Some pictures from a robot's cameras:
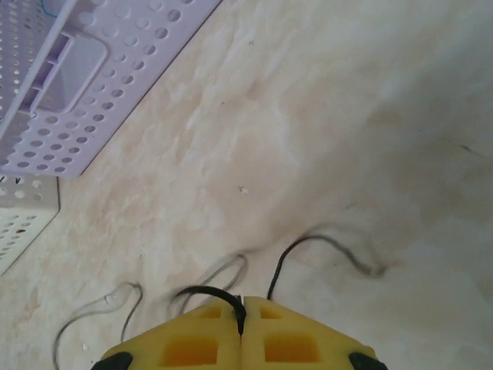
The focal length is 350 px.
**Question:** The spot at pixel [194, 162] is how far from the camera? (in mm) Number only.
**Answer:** 222

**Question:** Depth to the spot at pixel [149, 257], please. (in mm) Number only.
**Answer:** 237

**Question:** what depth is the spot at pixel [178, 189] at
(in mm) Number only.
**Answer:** 228

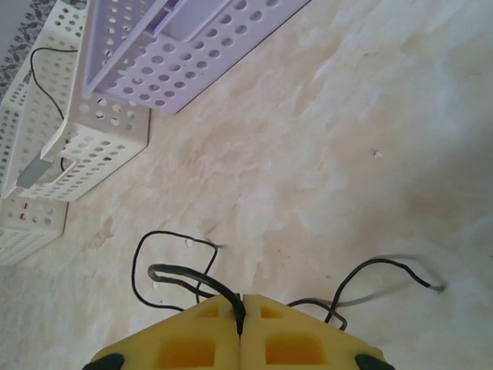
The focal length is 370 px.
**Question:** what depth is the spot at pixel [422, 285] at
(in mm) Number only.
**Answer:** 151

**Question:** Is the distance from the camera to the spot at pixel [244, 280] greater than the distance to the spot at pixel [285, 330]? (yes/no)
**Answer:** yes

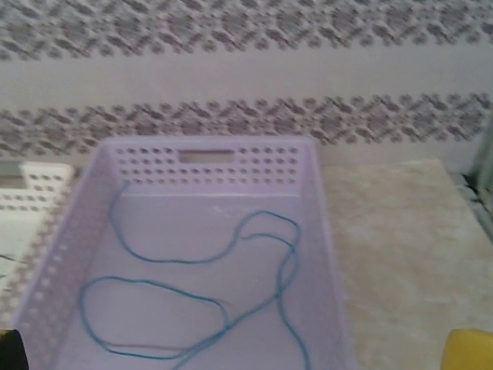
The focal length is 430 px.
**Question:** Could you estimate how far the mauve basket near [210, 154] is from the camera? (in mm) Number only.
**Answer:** 507

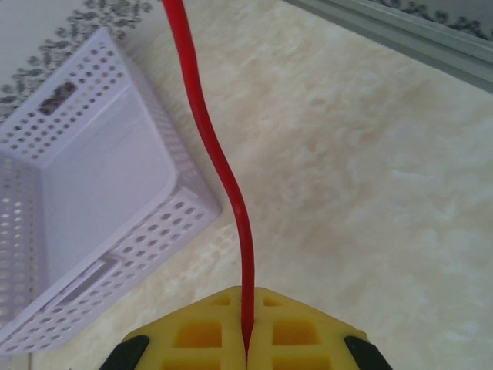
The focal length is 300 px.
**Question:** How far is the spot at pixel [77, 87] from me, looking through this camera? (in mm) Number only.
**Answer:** 443

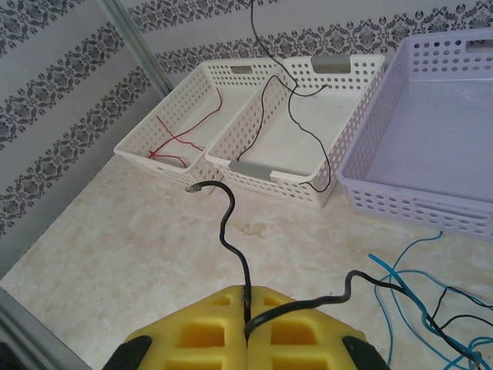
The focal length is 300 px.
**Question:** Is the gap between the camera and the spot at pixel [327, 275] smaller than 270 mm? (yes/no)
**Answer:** no

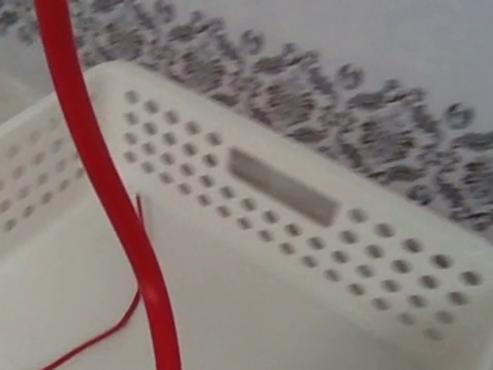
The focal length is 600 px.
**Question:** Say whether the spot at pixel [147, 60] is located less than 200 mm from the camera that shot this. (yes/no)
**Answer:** no

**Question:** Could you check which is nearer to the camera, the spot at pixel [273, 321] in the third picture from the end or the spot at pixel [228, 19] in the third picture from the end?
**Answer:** spot at pixel [273, 321] in the third picture from the end

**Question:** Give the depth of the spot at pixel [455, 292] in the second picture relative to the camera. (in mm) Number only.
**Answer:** 142

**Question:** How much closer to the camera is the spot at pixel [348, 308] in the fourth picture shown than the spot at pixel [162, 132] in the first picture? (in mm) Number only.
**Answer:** 43

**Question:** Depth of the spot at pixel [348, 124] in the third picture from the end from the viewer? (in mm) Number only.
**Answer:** 267

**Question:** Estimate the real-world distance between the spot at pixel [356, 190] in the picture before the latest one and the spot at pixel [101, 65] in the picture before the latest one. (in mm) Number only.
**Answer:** 767

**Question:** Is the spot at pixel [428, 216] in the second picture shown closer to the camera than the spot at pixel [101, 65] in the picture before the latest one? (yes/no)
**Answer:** yes

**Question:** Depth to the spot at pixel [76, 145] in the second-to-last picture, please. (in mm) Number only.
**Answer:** 795

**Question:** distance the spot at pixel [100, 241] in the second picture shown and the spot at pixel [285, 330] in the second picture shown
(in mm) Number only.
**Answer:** 362

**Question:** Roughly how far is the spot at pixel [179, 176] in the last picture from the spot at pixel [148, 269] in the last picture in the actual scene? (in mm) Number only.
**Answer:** 305

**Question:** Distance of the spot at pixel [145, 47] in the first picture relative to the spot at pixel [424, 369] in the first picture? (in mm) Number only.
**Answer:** 236

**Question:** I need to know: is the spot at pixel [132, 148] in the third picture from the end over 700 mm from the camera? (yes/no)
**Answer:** no

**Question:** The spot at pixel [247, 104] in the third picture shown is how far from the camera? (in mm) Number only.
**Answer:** 530

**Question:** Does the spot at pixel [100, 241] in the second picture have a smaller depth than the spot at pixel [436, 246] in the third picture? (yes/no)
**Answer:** yes

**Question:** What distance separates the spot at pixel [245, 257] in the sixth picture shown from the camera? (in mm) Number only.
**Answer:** 360

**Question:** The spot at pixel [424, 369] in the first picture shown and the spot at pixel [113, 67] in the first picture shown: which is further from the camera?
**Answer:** spot at pixel [113, 67] in the first picture shown

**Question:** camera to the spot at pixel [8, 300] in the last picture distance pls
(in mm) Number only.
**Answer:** 319

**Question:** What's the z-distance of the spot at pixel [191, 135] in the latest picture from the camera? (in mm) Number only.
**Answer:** 345

